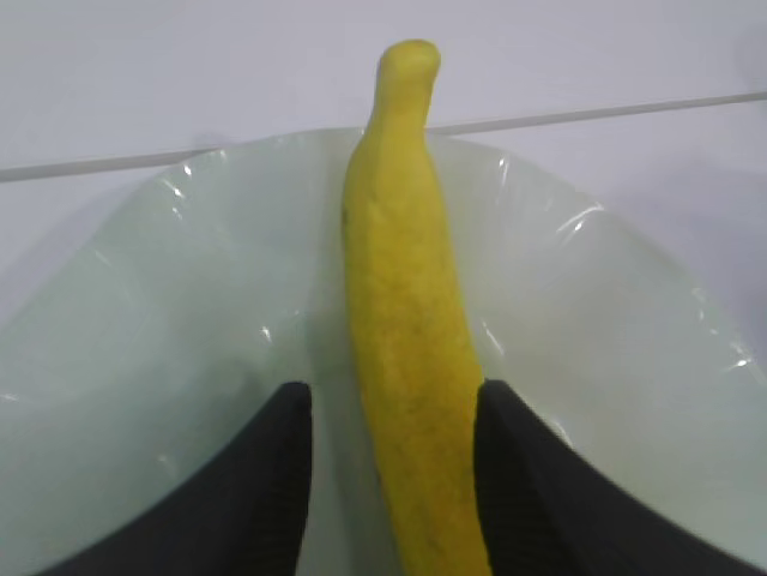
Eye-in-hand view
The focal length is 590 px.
Fingertips to the banana at (408, 337): how far? Measure in cm. Round it.
=> Around 6cm
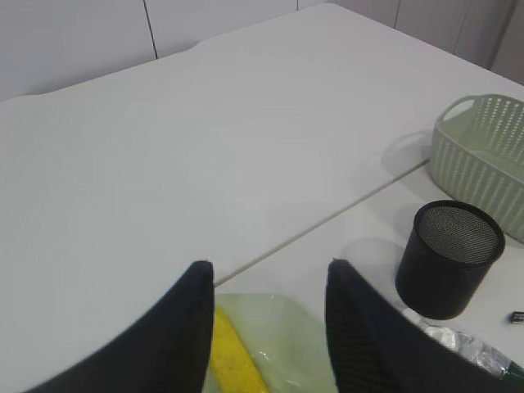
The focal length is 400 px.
Fingertips to the plate at (295, 327): how far? Measure in cm. Round it.
=> Around 29cm
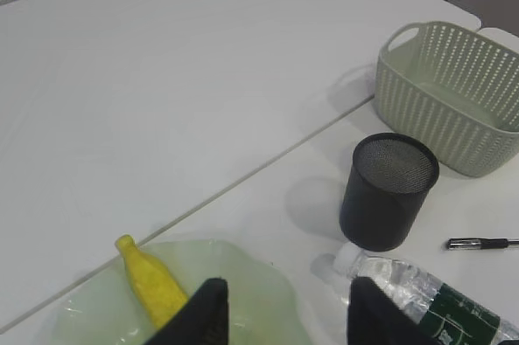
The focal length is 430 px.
Fingertips to the yellow banana: how far? Measure in cm. Round it.
=> Around 29cm
